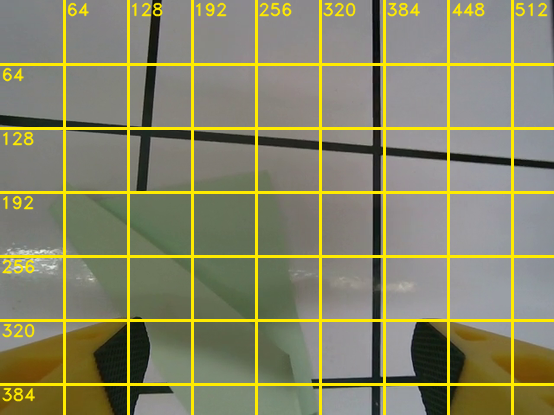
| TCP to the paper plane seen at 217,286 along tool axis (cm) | 4.0 |
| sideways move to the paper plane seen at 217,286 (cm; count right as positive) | -2.5 |
